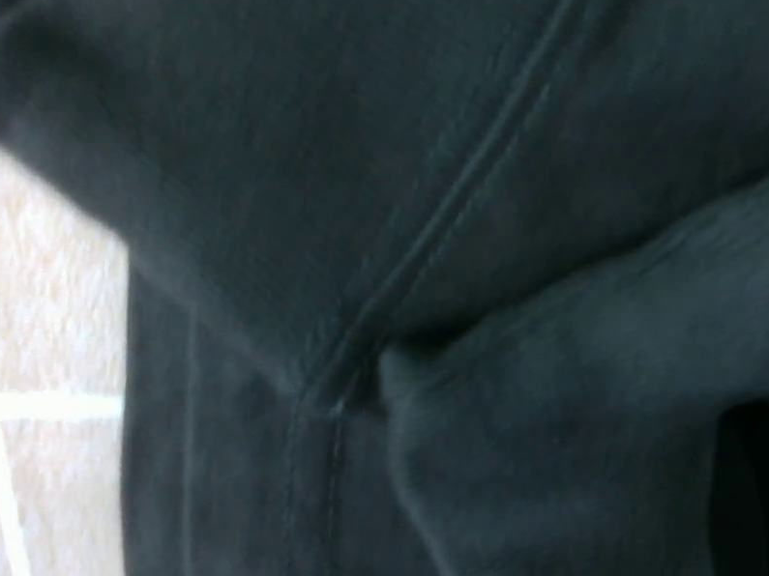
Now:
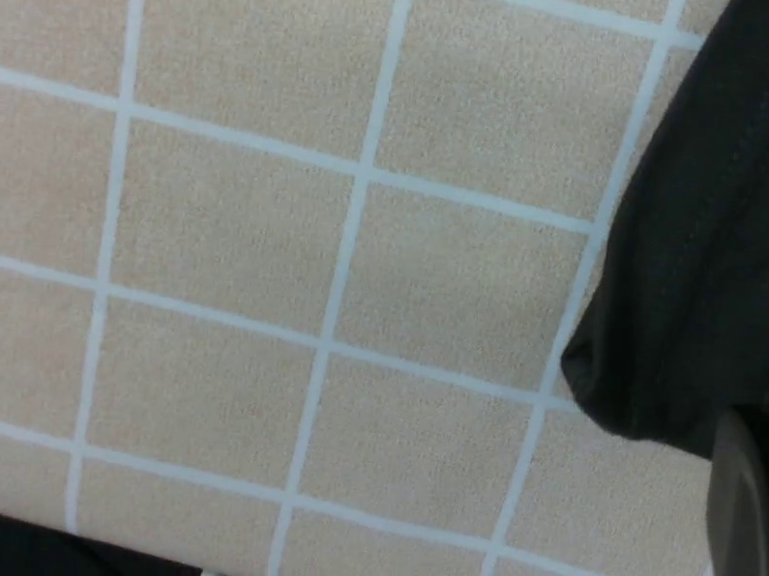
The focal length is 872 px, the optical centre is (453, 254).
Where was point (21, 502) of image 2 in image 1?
out of view
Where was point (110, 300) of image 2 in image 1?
out of view
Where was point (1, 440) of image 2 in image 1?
out of view
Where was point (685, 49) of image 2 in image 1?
out of view
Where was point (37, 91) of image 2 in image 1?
out of view
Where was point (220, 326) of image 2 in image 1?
out of view
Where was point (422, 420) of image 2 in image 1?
out of view
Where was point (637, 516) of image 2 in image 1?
out of view
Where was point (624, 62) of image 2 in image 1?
out of view
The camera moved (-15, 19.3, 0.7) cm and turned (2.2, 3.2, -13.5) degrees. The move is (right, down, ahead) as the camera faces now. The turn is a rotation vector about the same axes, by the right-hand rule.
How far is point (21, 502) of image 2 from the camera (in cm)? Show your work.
Match in image 1: out of view, so can't triangulate
Estimated depth ≈ 20.0 cm
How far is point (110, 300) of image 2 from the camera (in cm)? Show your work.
Match in image 1: out of view, so can't triangulate
Estimated depth ≈ 18.3 cm
